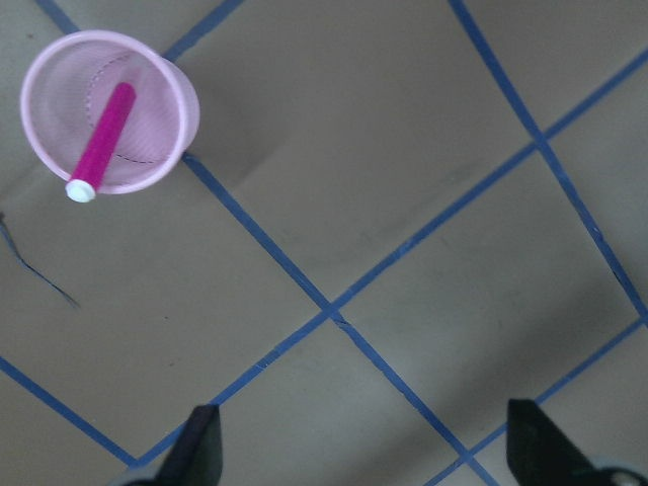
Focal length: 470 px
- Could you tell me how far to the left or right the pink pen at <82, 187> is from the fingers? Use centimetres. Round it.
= left: 15
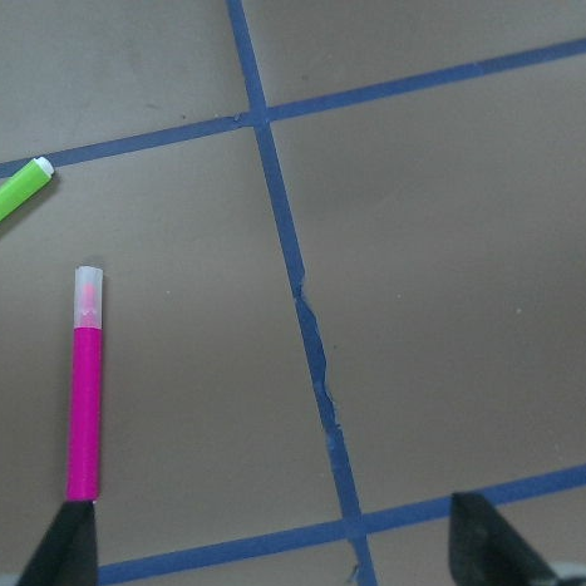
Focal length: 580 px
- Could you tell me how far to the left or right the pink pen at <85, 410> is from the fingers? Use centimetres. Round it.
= left: 9
